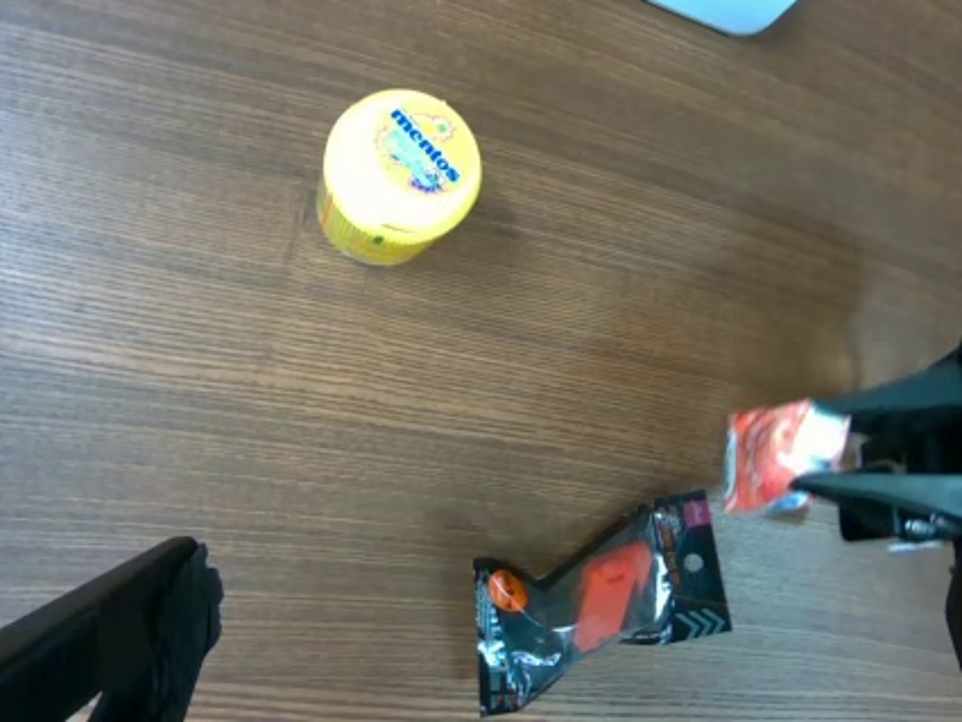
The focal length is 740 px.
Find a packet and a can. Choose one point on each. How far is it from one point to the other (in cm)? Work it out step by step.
Packet: at (634, 594), depth: about 37.2 cm
Can: at (397, 193), depth: about 26.1 cm
Gap across the image: about 20.6 cm
Depth gap = 37.2 - 26.1 = 11.1 cm
Straight-line distance = sqrt(gap across the image^2 + depth gap^2) = sqrt(20.6^2 + 11.1^2) = 23.4 cm
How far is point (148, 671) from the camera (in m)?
0.083
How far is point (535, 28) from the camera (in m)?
0.395
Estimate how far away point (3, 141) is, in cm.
30.0
